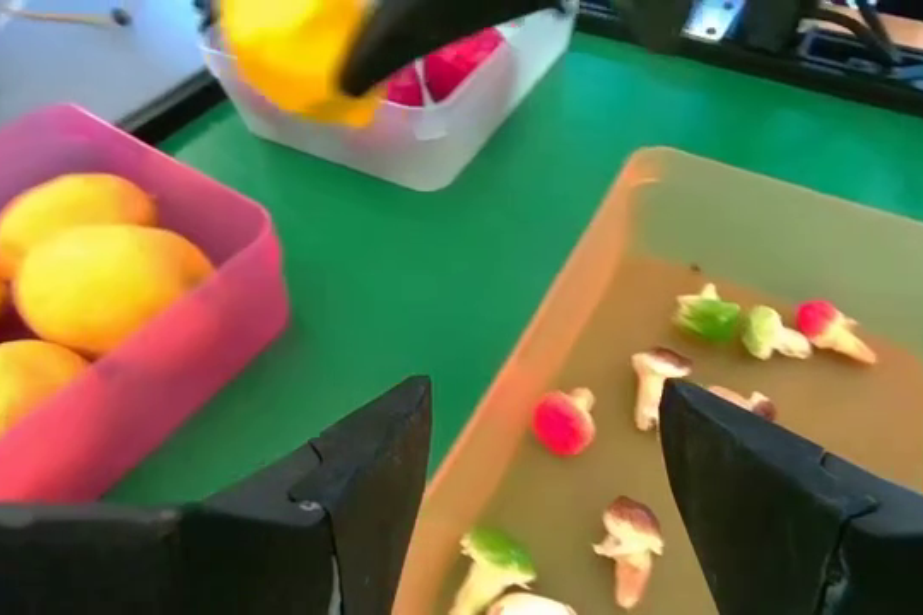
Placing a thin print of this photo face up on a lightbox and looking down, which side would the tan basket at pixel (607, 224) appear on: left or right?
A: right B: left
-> A
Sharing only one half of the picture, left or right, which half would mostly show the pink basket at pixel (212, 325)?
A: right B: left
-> B
